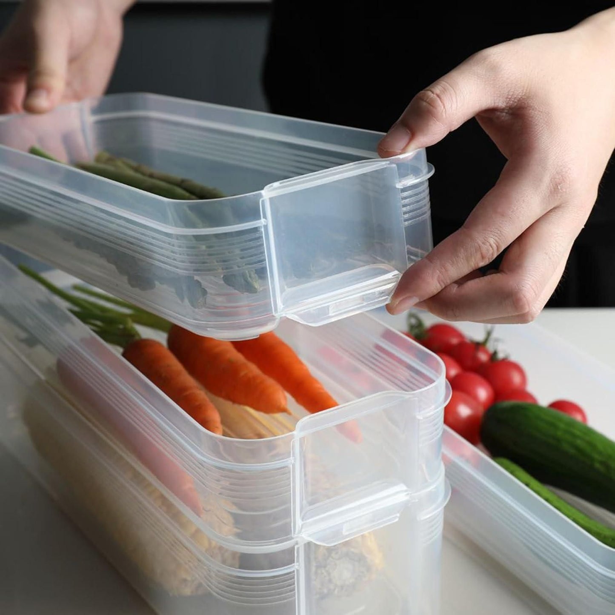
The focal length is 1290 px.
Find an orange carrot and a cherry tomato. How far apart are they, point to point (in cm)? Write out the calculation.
Orange carrot: pixel (291, 376), depth ≈ 73.4 cm
Cherry tomato: pixel (464, 416), depth ≈ 84.8 cm
Gap in the image plane ≈ 11.7 cm
Depth gap = 84.8 − 73.4 = 11.4 cm
Distance = √(gap in the image plane² + depth gap²) = √(11.7² + 11.4²) = 16.3 cm
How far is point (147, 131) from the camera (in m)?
0.898
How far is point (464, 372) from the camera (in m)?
0.897
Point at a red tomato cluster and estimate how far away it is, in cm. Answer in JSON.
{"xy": [478, 378], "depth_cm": 88.1}
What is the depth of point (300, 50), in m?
1.087
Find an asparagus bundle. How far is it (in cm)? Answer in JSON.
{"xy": [204, 243], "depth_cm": 61.7}
